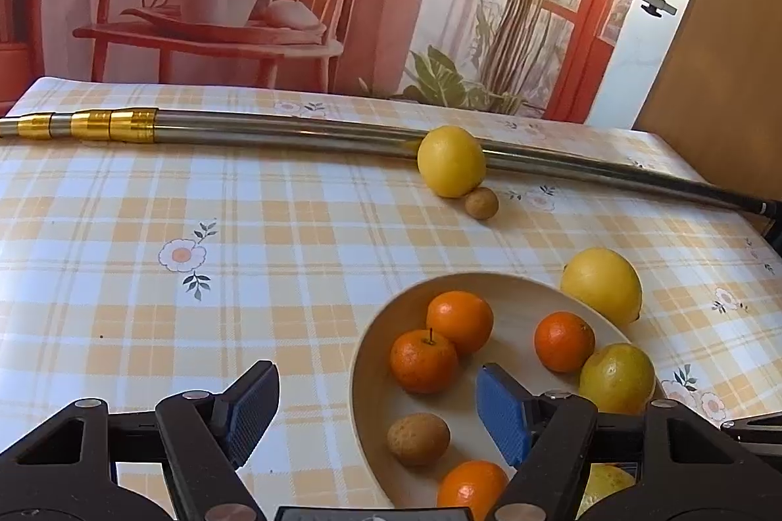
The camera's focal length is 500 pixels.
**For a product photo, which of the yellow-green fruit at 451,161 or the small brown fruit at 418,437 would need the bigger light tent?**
The yellow-green fruit

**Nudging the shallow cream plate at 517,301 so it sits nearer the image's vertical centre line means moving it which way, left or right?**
Left

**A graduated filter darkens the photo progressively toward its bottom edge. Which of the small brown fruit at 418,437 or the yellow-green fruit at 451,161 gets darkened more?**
The small brown fruit

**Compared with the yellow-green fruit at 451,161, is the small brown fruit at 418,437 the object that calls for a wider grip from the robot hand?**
No

